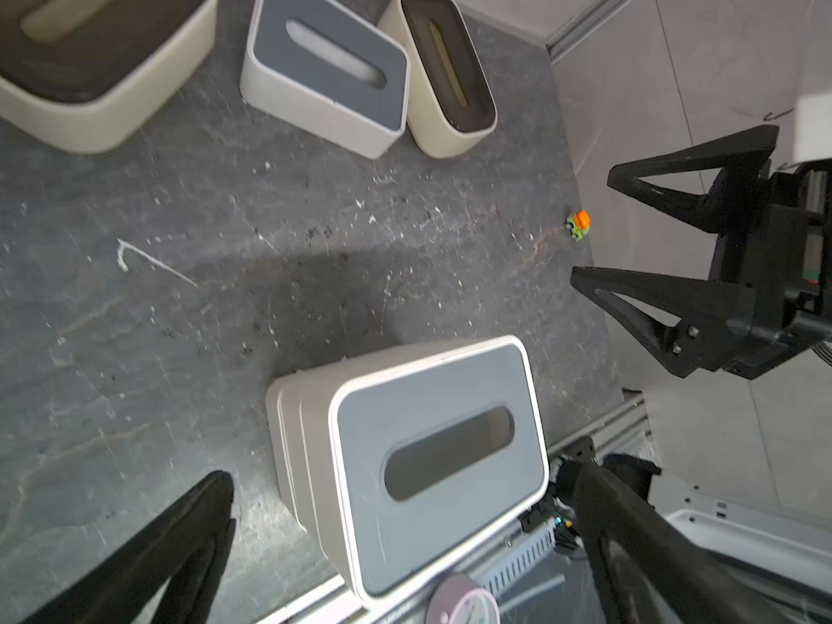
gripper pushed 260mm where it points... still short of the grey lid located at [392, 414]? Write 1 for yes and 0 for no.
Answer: 0
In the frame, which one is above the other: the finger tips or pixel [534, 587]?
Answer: the finger tips
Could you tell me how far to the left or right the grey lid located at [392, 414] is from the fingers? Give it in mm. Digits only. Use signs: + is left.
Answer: +9
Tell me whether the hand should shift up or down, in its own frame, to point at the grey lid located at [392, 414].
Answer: down
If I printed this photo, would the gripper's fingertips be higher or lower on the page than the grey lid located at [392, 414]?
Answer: lower
